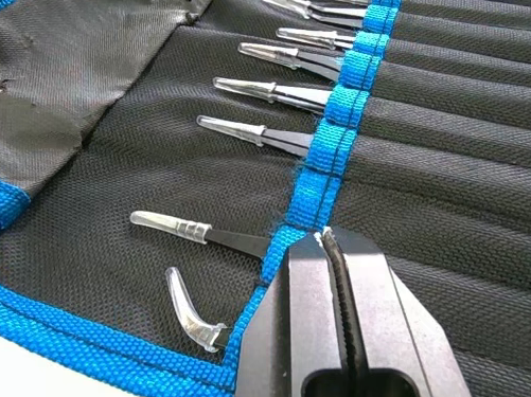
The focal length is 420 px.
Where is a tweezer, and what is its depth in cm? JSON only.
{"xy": [323, 65], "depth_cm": 15.3}
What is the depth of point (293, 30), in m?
0.171
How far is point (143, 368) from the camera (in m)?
0.095
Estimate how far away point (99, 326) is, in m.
0.104
